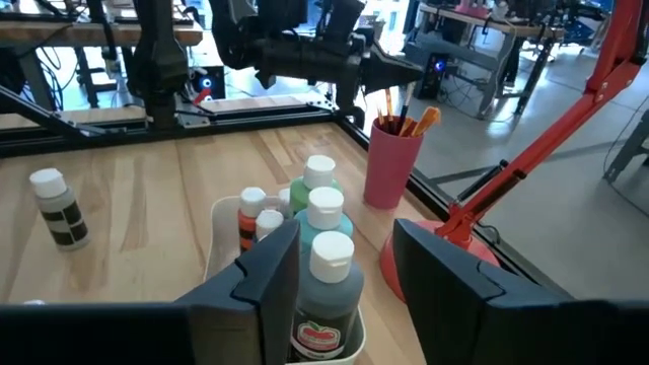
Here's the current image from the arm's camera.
depth order point <365, 87> vs point <592, 151> - farther: point <592, 151>
point <512, 28> depth value (m): 2.75
measured depth of point <370, 257> (m): 0.43
depth at point <457, 150> (m): 2.61
point <423, 213> depth (m): 0.52
depth to point <481, 51> (m): 3.11
